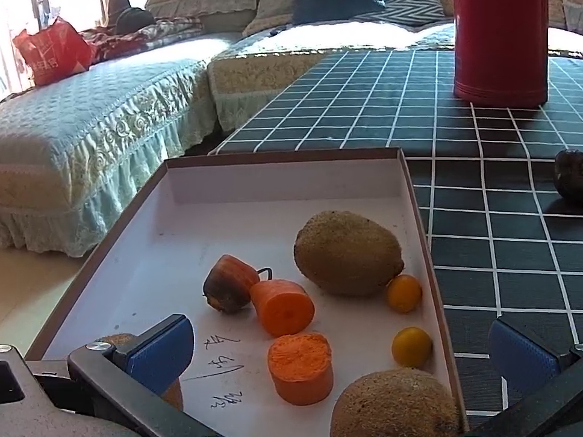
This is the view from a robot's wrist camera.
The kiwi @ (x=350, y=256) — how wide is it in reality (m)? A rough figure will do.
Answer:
about 0.06 m
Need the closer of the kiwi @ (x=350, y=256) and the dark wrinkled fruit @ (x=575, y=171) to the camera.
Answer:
the kiwi
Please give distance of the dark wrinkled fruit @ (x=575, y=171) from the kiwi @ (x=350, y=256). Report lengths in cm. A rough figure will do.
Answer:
about 23 cm
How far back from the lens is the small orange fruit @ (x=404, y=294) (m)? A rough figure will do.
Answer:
about 0.26 m
